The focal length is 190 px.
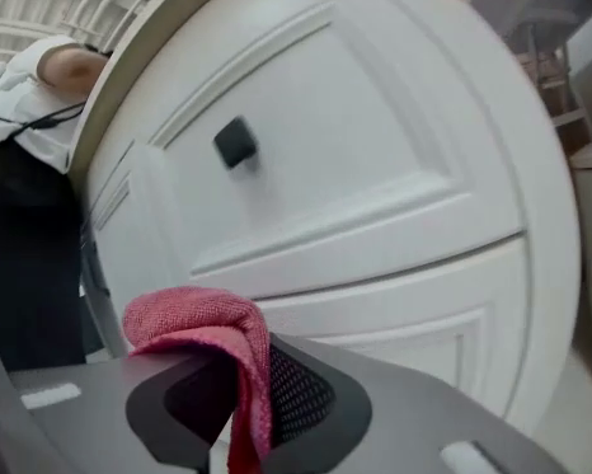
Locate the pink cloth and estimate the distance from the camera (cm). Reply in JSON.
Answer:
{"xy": [215, 334], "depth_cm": 7.4}

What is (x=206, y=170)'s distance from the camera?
147 mm

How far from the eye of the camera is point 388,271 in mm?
112

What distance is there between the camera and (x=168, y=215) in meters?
0.170

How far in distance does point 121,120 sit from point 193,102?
0.582 ft

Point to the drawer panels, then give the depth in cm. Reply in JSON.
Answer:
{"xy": [362, 215], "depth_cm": 11.3}

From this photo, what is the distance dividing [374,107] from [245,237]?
4.90 inches

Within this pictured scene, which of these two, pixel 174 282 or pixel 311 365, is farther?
pixel 174 282

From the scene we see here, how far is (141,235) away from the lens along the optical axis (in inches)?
7.77

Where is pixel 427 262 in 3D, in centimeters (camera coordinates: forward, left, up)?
(10.4, -7.7, -1.4)

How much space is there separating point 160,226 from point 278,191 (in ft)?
0.479

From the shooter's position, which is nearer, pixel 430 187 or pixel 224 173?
pixel 430 187

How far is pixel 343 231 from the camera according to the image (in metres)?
0.118

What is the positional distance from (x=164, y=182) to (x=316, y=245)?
167 millimetres

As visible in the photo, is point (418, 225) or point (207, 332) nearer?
point (207, 332)

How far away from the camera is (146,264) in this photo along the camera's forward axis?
0.204m

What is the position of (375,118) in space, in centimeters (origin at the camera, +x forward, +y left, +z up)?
(10.3, -4.9, 6.9)

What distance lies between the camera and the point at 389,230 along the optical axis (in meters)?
0.109

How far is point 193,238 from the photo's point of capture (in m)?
0.164
